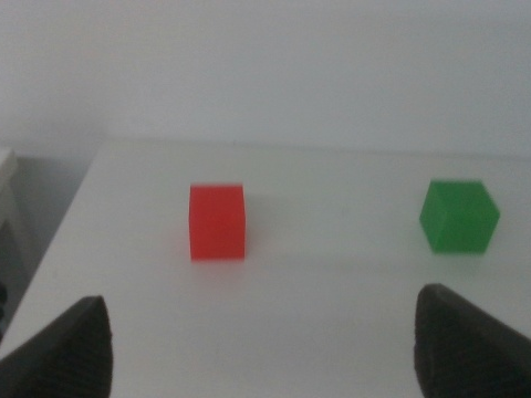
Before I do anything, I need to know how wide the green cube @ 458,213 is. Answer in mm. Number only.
76
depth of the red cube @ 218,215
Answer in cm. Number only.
44.6
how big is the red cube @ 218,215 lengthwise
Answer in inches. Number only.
2.8
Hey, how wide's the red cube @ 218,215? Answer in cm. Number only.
5.0
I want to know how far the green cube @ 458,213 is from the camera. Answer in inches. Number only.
18.4
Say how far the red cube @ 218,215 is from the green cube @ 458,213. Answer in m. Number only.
0.222
